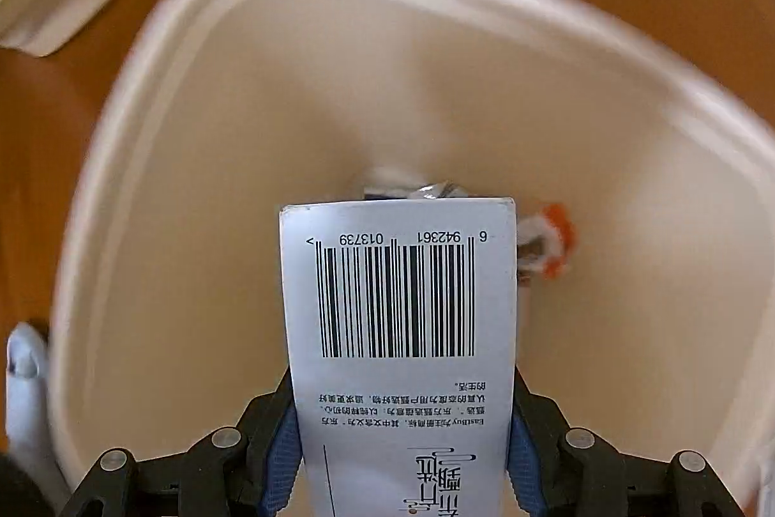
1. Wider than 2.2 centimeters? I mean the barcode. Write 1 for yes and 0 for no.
1
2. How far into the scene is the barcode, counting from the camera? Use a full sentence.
The barcode has a depth from the camera of 9.5 centimeters.
